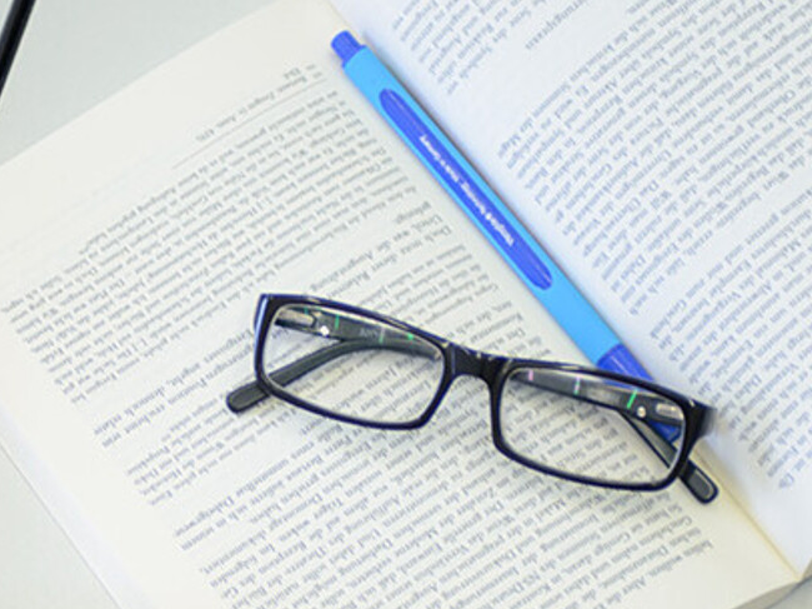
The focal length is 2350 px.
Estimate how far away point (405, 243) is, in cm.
67.3
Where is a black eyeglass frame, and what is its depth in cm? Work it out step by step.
Pixel: (496, 380)
Edge pixels: (256, 342), (698, 442)
Span in pixels = sqrt((698 - 256)^2 + (442 - 342)^2) = 453 px
Physical span ≈ 12.5 cm
Distance = focal length * physical span / span in pixels = 2350 * 12.5 / 453 = 64.8 cm
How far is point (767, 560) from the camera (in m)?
0.644
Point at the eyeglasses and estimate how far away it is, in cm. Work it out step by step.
Pixel: (521, 415)
Edge pixels: (256, 339), (717, 488)
Span in pixels = sqrt((717 - 256)^2 + (488 - 339)^2) = 484 px
Physical span ≈ 13.5 cm
Distance = focal length * physical span / span in pixels = 2350 * 13.5 / 484 = 65.5 cm
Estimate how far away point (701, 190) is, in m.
0.636
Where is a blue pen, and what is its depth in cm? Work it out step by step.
Pixel: (494, 224)
Edge pixels: (341, 33), (715, 493)
Span in pixels = sqrt((715 - 341)^2 + (493 - 33)^2) = 593 px
Physical span ≈ 16.8 cm
Distance = focal length * physical span / span in pixels = 2350 * 16.8 / 593 = 66.6 cm
